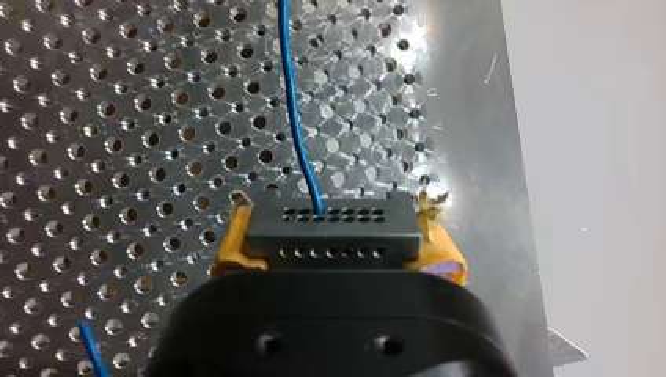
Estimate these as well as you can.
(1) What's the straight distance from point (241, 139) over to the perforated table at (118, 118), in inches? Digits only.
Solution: 2.6
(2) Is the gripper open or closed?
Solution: Closed on a grey piece
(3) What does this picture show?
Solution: It shows a black gripper with yellow-orange fingers around a grey piece with small holes and a blue cable, above a perforated metal surface.
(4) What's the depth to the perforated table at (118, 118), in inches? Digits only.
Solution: 10.3
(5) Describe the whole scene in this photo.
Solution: A grey rectangular piece with rows of small holes sits between two yellow-orange fingers at the front of a black gripper. A blue cable runs from the piece up to the top of the picture, across a shiny metal sheet full of round holes. Another bit of blue cable shows at the lower left, and a plain pale surface lies to the right of the metal.
